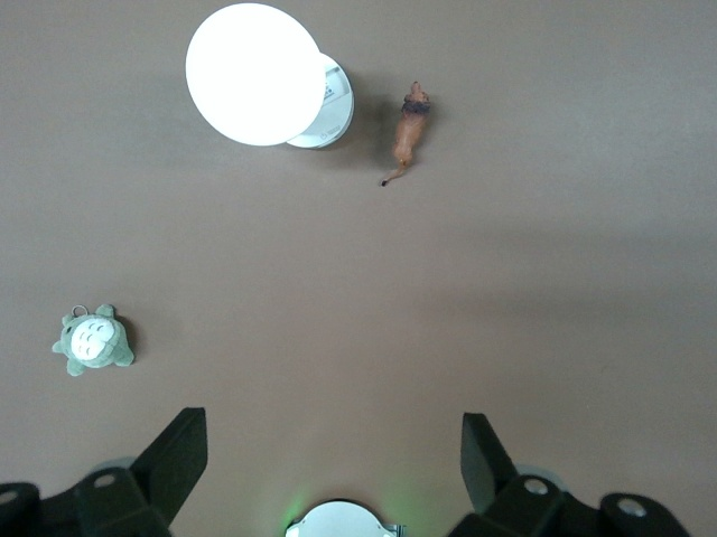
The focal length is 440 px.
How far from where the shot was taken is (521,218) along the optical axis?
0.600 metres

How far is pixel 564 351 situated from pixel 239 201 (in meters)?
0.523

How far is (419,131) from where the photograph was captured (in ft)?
1.751

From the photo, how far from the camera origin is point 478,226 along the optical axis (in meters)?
0.606

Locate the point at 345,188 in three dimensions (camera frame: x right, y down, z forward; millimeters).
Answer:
(-23, -118, 605)

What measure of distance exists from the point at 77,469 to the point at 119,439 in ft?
0.337

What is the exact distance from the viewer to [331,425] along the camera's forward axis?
69.2cm

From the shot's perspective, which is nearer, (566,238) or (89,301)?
(566,238)

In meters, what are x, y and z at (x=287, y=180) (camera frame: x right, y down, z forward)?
(-0.104, -0.130, 0.607)

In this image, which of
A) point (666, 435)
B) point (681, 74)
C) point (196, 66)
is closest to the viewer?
point (196, 66)

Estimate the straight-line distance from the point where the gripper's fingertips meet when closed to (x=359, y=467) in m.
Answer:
0.600

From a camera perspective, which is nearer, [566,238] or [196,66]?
[196,66]

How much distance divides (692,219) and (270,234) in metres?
0.586

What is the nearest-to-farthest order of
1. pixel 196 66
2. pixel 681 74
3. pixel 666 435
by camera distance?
1. pixel 196 66
2. pixel 681 74
3. pixel 666 435

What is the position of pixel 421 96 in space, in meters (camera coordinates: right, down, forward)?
(0.070, -0.207, 0.506)

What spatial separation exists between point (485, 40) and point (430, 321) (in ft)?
1.261

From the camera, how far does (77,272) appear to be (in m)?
0.655

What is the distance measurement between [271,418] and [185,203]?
0.360m

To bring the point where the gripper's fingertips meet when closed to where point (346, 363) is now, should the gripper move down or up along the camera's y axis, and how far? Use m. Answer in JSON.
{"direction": "down", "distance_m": 0.075}

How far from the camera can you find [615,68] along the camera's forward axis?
1.806 feet

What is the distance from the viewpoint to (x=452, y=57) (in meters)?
0.558

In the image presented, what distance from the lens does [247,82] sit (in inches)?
14.39

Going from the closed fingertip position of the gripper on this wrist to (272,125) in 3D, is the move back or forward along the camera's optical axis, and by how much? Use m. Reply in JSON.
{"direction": "forward", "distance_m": 0.211}

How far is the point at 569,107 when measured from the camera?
0.564 m

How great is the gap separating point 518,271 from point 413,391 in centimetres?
23.9

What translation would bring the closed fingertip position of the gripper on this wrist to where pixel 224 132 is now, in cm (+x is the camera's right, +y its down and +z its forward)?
(-10.7, -18.3, 20.6)
